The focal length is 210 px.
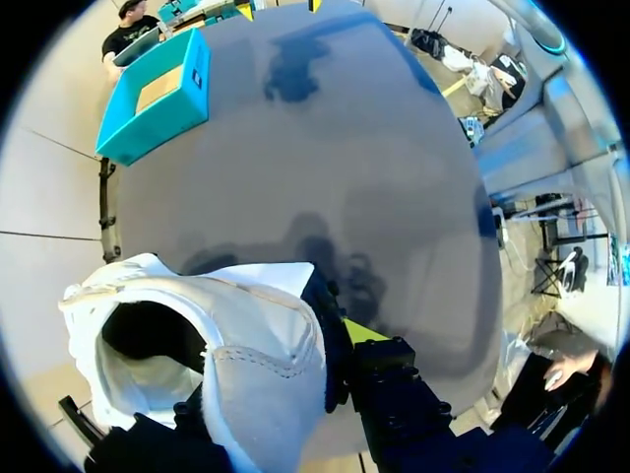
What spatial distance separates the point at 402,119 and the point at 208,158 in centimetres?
45.5

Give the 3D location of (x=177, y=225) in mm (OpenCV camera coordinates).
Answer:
(-299, -36, 388)

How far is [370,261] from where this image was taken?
15.18 inches

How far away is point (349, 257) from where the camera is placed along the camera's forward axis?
386 mm

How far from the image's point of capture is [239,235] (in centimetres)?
38.8

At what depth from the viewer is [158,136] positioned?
36.2cm

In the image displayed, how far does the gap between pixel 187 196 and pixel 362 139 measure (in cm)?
39.9

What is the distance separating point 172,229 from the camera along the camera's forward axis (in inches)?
15.28

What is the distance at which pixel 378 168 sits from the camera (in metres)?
0.393

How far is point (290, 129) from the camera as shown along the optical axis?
1.303 ft

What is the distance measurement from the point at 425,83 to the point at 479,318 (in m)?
0.665

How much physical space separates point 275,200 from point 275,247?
9.1cm

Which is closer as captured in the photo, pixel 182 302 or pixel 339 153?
pixel 182 302

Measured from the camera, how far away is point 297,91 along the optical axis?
0.402 metres

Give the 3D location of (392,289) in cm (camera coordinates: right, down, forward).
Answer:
(15.6, 9.4, 38.3)

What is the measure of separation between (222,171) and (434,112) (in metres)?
0.544

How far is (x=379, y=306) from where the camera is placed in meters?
0.382

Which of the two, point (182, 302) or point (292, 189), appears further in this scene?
point (292, 189)

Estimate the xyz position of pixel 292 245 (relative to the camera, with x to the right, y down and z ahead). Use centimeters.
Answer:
(-3.8, 0.8, 38.7)

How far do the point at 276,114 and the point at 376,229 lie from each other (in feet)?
1.084
